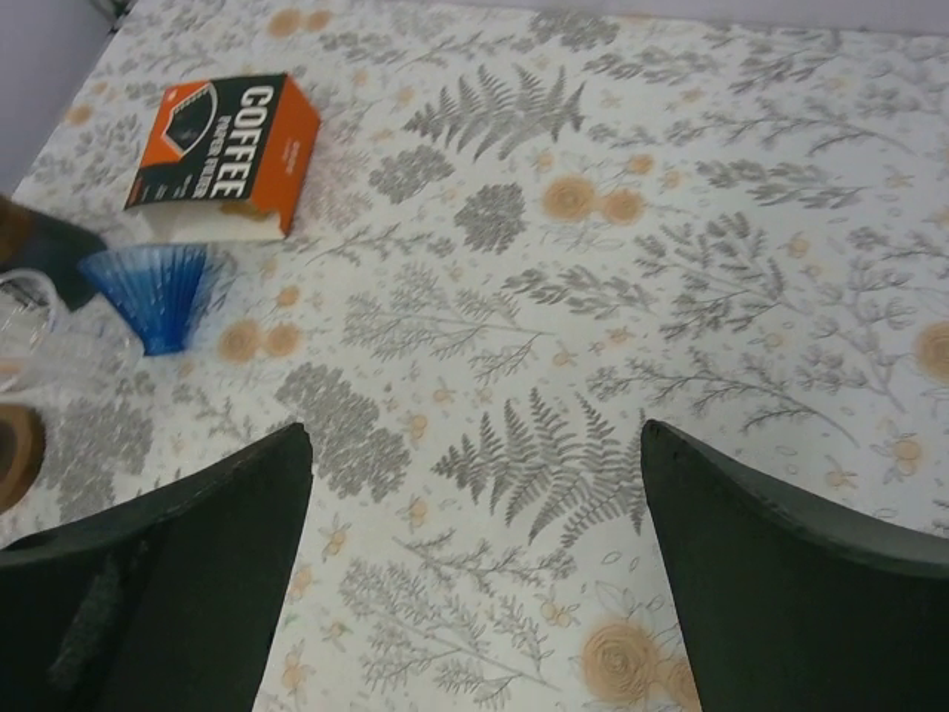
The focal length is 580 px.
<question>Moving forward 10 cm along where it's aimed, does the hand stay short of the orange box located at [223, 169]? Yes or no?</question>
<answer>Yes.</answer>
<question>How far sideways must you move the gripper to be aligned with the orange box located at [223, 169]?</question>
<answer>Left by 20.3 cm.</answer>
